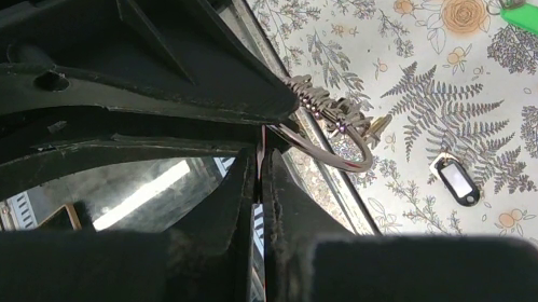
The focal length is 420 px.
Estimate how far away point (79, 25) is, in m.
0.149
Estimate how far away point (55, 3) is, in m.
0.141
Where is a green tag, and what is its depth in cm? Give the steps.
Location: (530, 18)
Endpoints: (525, 29), (535, 5)
Span in pixels = sqrt((535 - 525)^2 + (29 - 5)^2) = 26 px
Actual span: about 2.3 cm
Distance from the camera = focal length * actual span / span in pixels = 420 * 2.3 / 26 = 37.2 cm
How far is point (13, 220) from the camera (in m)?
0.671
